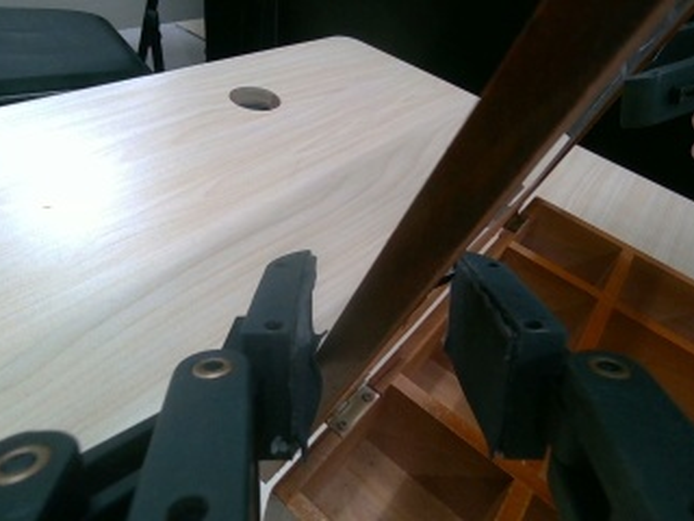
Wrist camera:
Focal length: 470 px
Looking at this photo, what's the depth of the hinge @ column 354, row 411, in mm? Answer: around 180mm
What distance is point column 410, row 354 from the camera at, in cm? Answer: around 20.6cm
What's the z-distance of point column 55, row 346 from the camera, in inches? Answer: around 8.8in
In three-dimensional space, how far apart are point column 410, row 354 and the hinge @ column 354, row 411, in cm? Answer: around 4.0cm
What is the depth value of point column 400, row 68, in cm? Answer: around 59.6cm
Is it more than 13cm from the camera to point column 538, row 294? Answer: yep
